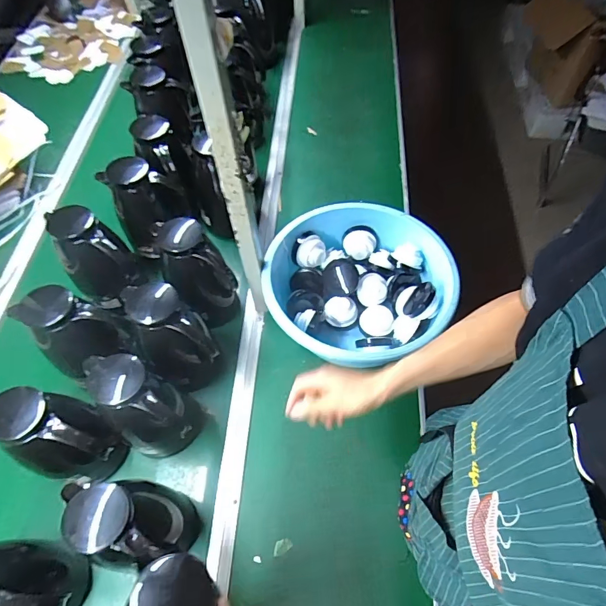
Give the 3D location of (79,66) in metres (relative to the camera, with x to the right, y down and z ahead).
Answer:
(-0.702, -0.738, 1.453)

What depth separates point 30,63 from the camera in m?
1.457

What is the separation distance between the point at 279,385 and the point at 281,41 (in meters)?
1.389

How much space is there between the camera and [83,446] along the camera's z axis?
58.8cm

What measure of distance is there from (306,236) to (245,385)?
337 millimetres

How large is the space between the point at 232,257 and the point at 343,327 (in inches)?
13.41

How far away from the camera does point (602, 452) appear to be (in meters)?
0.198

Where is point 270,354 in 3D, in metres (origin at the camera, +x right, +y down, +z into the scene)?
(-0.066, 0.112, 0.847)

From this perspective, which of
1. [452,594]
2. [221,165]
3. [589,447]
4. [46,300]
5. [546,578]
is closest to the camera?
[589,447]

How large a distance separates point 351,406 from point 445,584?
9.68 inches

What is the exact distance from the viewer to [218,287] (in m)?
0.845

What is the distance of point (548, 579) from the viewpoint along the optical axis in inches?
9.06

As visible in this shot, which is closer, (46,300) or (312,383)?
(312,383)

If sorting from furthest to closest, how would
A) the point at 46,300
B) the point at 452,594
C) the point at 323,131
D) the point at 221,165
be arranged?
the point at 323,131 > the point at 46,300 > the point at 221,165 > the point at 452,594

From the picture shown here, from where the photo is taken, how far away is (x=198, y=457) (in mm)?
746

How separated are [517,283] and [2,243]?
1710 millimetres

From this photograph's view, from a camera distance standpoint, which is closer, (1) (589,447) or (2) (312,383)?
(1) (589,447)

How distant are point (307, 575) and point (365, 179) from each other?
1.152 meters

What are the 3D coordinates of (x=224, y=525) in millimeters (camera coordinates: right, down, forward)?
(-131, 376, 649)

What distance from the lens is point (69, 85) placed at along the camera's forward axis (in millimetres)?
1433

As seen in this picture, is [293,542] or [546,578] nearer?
[546,578]

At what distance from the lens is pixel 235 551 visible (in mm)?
624

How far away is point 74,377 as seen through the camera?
738 mm
